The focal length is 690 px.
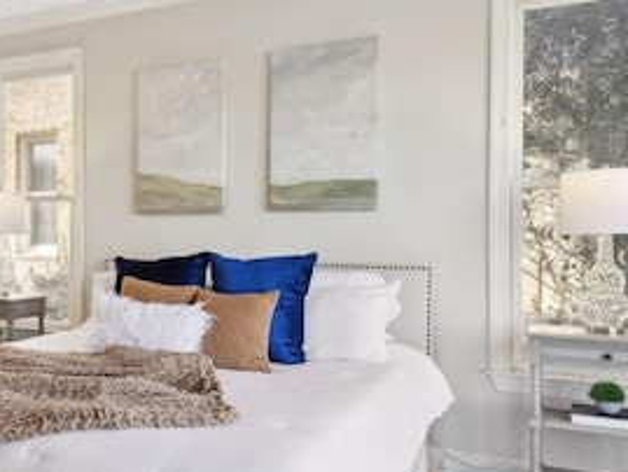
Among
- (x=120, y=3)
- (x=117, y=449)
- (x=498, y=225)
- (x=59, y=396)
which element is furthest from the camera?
(x=120, y=3)

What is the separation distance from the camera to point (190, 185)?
399cm

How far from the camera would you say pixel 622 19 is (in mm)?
3353

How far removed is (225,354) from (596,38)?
2235 mm

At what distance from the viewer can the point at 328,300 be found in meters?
3.27

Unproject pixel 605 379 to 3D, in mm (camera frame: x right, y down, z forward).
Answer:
(1268, 639, 3279)

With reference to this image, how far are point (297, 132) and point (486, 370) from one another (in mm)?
1540

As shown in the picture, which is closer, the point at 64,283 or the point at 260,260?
the point at 260,260

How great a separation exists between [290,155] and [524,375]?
1591 mm

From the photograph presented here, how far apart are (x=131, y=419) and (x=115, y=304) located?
1337 millimetres

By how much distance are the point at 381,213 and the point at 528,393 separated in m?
1.09

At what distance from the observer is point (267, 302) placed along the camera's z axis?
307 cm

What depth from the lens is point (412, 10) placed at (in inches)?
140

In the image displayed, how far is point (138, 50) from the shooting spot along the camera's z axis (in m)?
4.15

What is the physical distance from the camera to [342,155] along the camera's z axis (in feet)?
12.0

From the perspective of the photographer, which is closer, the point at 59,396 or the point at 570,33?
the point at 59,396

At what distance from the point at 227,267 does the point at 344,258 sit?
63cm

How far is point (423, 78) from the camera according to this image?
355 centimetres

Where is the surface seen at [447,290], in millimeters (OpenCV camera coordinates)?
(624, 268, 3493)

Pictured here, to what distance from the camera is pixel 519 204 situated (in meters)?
3.41

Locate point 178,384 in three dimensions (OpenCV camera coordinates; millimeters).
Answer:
(-481, 516, 2347)

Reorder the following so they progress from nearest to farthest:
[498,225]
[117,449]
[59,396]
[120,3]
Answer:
[117,449]
[59,396]
[498,225]
[120,3]

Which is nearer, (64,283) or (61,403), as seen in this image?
(61,403)
